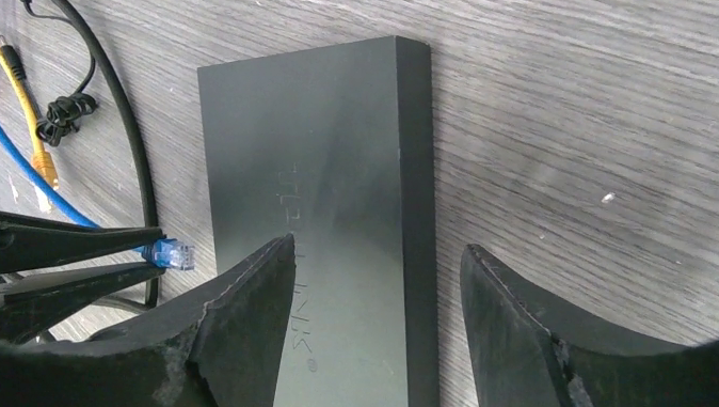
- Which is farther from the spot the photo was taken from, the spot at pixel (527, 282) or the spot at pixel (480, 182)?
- The spot at pixel (480, 182)
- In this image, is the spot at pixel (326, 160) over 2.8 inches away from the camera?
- Yes
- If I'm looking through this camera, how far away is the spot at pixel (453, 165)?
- 6.5 inches
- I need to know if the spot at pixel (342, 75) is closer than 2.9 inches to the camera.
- No
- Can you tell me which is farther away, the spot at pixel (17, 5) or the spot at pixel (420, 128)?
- The spot at pixel (17, 5)
